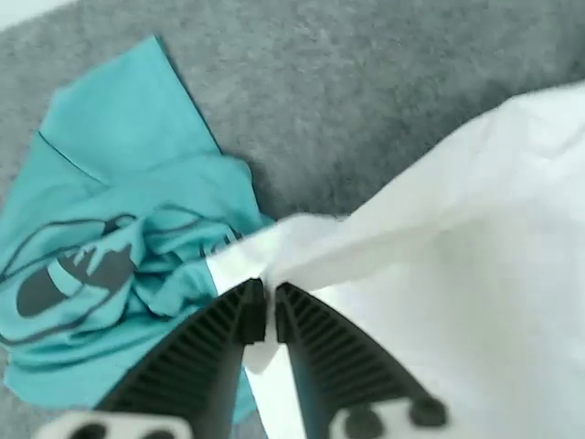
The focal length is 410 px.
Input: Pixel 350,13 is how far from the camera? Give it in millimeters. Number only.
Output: 202
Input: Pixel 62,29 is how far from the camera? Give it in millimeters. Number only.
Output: 231
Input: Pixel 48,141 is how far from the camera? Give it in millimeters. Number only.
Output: 232
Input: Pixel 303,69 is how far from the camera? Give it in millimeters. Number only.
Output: 205
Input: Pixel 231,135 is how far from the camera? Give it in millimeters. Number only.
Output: 212
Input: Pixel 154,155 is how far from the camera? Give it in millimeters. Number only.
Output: 224
